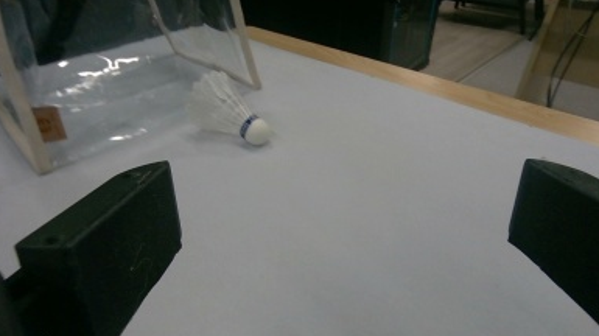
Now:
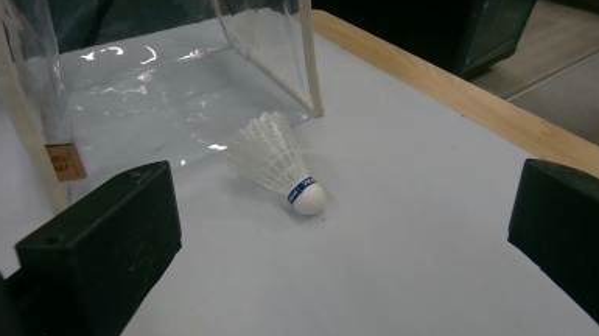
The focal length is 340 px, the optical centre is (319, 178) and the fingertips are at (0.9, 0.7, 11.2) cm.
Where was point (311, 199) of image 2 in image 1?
[258, 130]
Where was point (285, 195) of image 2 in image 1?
[238, 132]
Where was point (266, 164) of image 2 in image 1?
[218, 107]
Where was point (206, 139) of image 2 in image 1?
[163, 114]
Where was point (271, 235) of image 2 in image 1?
[230, 161]
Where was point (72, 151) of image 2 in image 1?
[54, 115]
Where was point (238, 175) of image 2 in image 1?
[198, 129]
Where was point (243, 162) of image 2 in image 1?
[198, 108]
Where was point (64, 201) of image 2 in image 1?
[48, 162]
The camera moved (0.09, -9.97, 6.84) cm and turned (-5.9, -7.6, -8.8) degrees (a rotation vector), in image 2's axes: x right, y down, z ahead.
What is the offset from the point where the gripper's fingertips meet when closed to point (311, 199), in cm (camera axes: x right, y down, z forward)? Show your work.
Same point in image 1: (258, 130)
Lens distortion: small
Corrected for the turn = (258, 130) rotated by (5.9, 7.6, 8.8) degrees = (314, 89)
Parallax in y = 89 - 199 = -110 px
Pixels from centre = 89 - 178 = -89 px
Depth = (focal length * move down - pixels from centre * move ahead) / parallax = (340 * (-9.97) - (-89) * 6.84) / (-110) = (-3389.8 - (-608.76)) / (-110) = -2781.04 / (-110) = 25.3 cm
Right of the camera = (x - centre x) * depth / focal length = (311 - 319) * 25.3 / 340 = -0.6 cm
Down from the camera = (y - centre y) * depth / focal length = (199 - 178) * 25.3 / 340 = 1.6 cm
Offset = (right, down, depth) - fingertips = (-0.6, 1.6, 25.3) - (0.9, 0.7, 11.2) = (-1.5, 0.9, 14.1) cm
Between the fingers? no
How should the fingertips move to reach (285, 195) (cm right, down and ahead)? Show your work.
Same point in image 1: (238, 132)
Lens distortion: small
Corrected for the turn = (238, 132) rotated by (5.9, 7.6, 8.8) degrees = (294, 89)
Parallax in y = 89 - 195 = -106 px
Pixels from centre = 89 - 178 = -89 px
Depth = (focal length * move down - pixels from centre * move ahead) / parallax = (340 * (-9.97) - (-89) * 6.84) / (-106) = (-3389.8 - (-608.76)) / (-106) = -2781.04 / (-106) = 26.2 cm
Right of the camera = (x - centre x) * depth / focal length = (285 - 319) * 26.2 / 340 = -2.6 cm
Down from the camera = (y - centre y) * depth / focal length = (195 - 178) * 26.2 / 340 = 1.3 cm
Offset = (right, down, depth) - fingertips = (-2.6, 1.3, 26.2) - (0.9, 0.7, 11.2) = (-3.5, 0.6, 15.0) cm
Between the fingers? no
